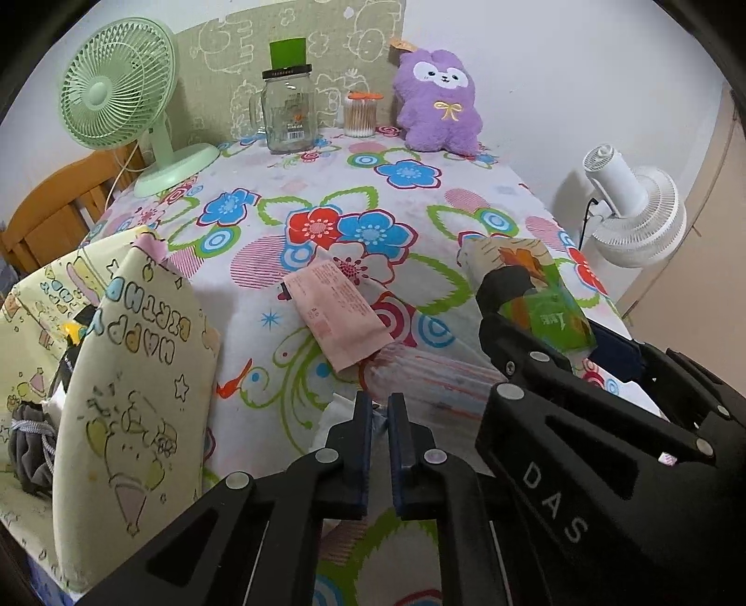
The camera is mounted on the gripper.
Q: Tell me if the pink flat packet would slide into a 30 mm opening without touching the sides. Write 1 for yes and 0 for no.
A: 0
Q: Checking: how far is the pink flat packet from my camera right now?
A: Estimated at 175 mm.
Q: Pick the farther one: the cotton swab box or the purple plush.
A: The cotton swab box, I'd say.
Q: how far is the purple plush at (438,103) from the pink flat packet at (335,312) in real life
A: My estimate is 369 mm.
